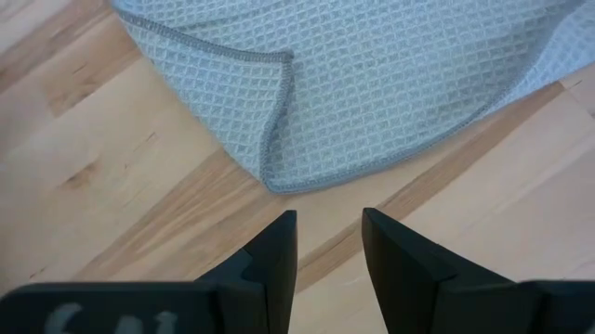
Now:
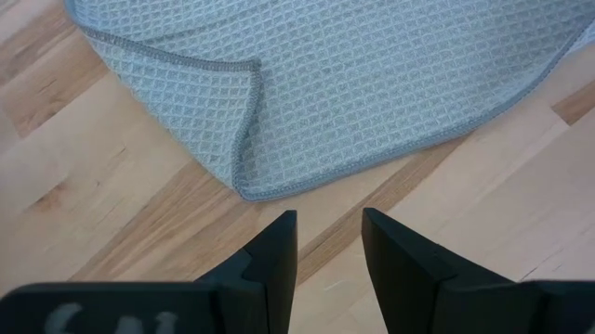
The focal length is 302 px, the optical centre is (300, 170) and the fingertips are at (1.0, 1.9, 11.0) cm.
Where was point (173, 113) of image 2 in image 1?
[203, 101]
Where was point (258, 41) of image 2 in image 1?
[291, 32]
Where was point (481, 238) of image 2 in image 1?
[505, 245]
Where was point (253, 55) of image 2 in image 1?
[285, 47]
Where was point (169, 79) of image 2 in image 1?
[201, 67]
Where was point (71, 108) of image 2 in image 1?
[104, 90]
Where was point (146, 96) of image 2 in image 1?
[178, 83]
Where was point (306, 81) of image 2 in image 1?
[337, 75]
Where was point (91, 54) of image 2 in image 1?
[126, 38]
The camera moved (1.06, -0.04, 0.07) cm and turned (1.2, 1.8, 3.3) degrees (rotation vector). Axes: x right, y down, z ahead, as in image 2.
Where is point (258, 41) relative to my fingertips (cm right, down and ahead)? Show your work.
Same point in image 1: (291, 32)
Lens distortion: small
With the camera's turn undone = (291, 32) rotated by (-1.2, -1.8, -3.3) degrees = (274, 40)
Parallax in x = 274 - 258 = 16 px
Pixels from centre = 274 - 300 = -26 px
Depth = (focal length · move right - pixels from centre · move ahead) / parallax = (302 · 1.06 - (-26) · 0.07) / 16 = (320.12 - (-1.82)) / 16 = 321.94 / 16 = 20.1 cm
Right of the camera = (x - centre x) · depth / focal length = (258 - 300) · 20.1 / 302 = -2.8 cm
Down from the camera = (y - centre y) · depth / focal length = (41 - 170) · 20.1 / 302 = -8.6 cm
Offset = (right, down, depth) - fingertips = (-2.8, -8.6, 20.1) - (1.0, 1.9, 11.0) = (-3.8, -10.5, 9.1) cm
If I closed now, would that point be between the fingertips? no
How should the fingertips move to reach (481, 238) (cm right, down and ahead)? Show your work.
Same point in image 1: (505, 245)
Lens distortion: small, but the parallax is too slight for a reliable depth
Depth by eye ≈ 17.7 cm
Right of the camera = (x - centre x) · depth / focal length = (481 - 300) · 17.7 / 302 = 10.6 cm
Down from the camera = (y - centre y) · depth / focal length = (238 - 170) · 17.7 / 302 = 4.0 cm
Offset = (right, down, depth) - fingertips = (10.6, 4.0, 17.7) - (1.0, 1.9, 11.0) = (9.6, 2.1, 6.7) cm
If I closed now, would that point be between the fingertips? no
